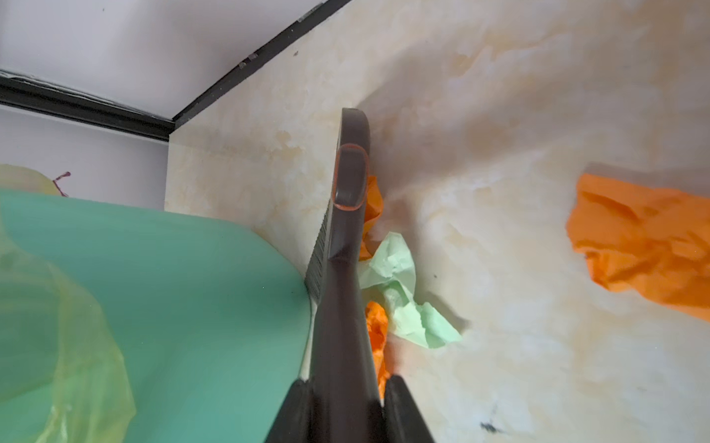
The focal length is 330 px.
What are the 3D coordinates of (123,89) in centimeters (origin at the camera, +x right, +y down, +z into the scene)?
(-36.4, -19.5, 50.8)

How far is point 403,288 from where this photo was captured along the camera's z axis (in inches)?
8.31

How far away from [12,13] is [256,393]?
0.47 meters

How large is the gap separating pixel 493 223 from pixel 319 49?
22.0 centimetres

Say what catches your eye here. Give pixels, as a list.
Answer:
- dark brush (347, 241)

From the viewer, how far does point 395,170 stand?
237 millimetres

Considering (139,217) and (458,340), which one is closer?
(458,340)

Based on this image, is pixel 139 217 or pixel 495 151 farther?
pixel 139 217

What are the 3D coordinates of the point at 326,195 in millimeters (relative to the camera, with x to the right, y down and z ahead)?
(-25, -21, 284)

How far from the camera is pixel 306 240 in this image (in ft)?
0.98

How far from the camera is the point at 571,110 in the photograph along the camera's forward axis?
167mm

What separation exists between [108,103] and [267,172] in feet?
1.30

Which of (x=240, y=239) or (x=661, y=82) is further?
(x=240, y=239)

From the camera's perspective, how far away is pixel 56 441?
0.477ft

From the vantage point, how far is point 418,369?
0.22 m

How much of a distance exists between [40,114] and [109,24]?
238 millimetres

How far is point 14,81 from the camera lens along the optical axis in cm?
45.5

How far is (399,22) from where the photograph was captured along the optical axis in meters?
0.24
